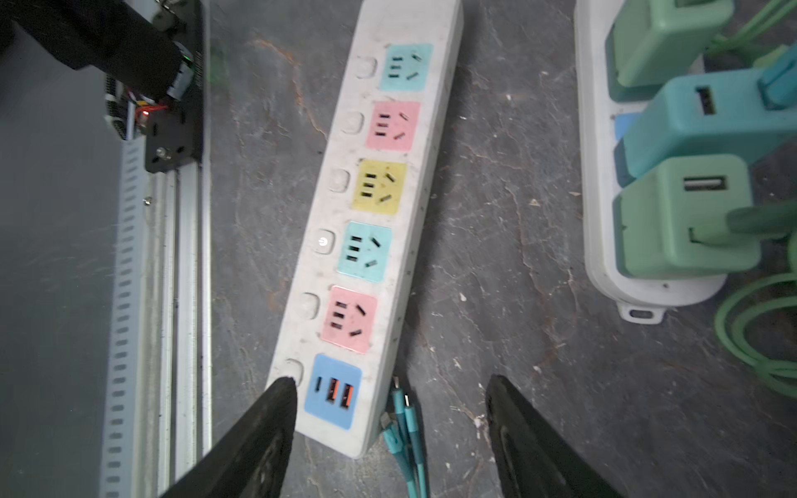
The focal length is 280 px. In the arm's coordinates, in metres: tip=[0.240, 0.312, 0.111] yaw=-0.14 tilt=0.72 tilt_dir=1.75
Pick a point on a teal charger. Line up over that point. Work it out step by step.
Teal charger: at (707, 115)
Spot straight below the gripper: (428, 348)
Error right in the picture: about 0.120 m
Error up in the picture: about 0.094 m
Picture right, in the arm's axes = (cos(yaw), sin(yaw)) = (cos(-0.14), sin(-0.14)) = (0.990, -0.140)
Picture up, in the arm's axes = (-sin(yaw), cos(yaw)) = (0.140, 0.990)
Move = error right * picture right + error up * picture up = 0.120 * (0.990, -0.140) + 0.094 * (0.140, 0.990) = (0.132, 0.076) m
Target = tip + move = (0.240, 0.312) + (0.132, 0.076) = (0.372, 0.388) m
Distance to move = sqrt(0.132^2 + 0.076^2) = 0.152 m
Lined up before moving (within 0.02 m)? 0.152 >= 0.02, so no
